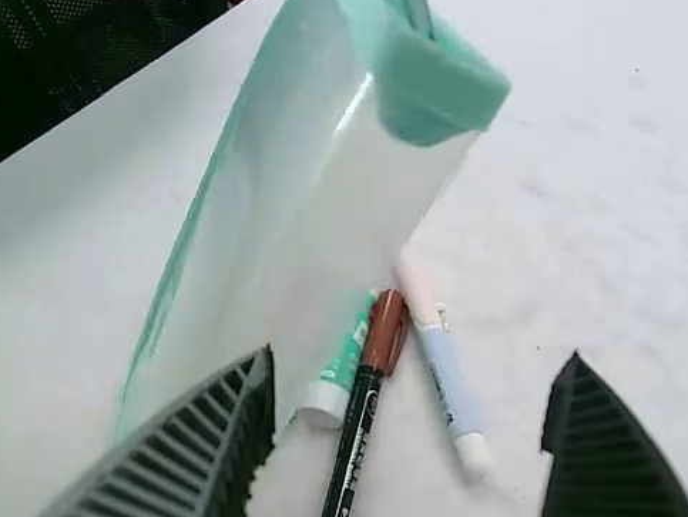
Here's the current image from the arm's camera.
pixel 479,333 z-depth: 261 mm
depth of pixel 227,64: 376 mm
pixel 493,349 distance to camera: 257 mm
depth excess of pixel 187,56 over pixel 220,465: 287 mm
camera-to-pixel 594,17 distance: 343 mm
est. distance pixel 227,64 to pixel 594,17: 201 mm
